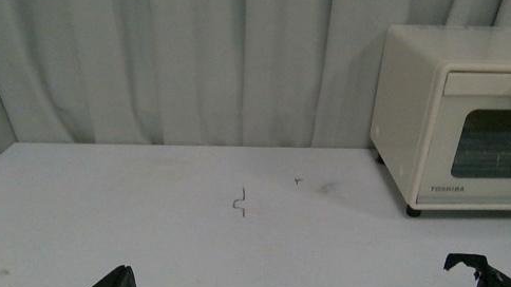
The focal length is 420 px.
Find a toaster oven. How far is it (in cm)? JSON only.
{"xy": [486, 111], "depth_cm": 47.1}
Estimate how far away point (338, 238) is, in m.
0.517
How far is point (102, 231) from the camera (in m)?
0.520
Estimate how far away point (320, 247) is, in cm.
50.4
